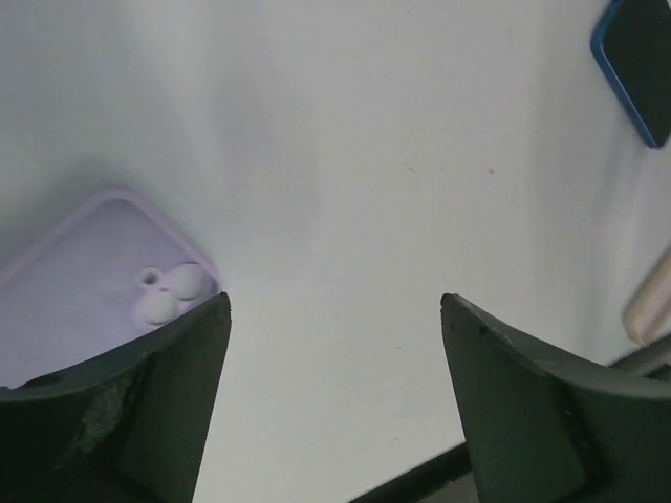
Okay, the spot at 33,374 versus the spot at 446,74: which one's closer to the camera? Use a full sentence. Between the spot at 33,374 and the spot at 446,74, the one that comes first in depth is the spot at 33,374.
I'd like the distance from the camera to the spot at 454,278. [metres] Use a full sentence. The distance between the lens and the spot at 454,278 is 0.293 m.
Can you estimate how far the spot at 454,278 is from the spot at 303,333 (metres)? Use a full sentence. Going straight from the spot at 303,333 to the spot at 454,278 covers 0.119 m.
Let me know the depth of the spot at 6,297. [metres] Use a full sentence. In camera coordinates, the spot at 6,297 has a depth of 0.165 m.
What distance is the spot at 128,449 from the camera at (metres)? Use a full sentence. The distance from the camera to the spot at 128,449 comes out to 0.077 m.
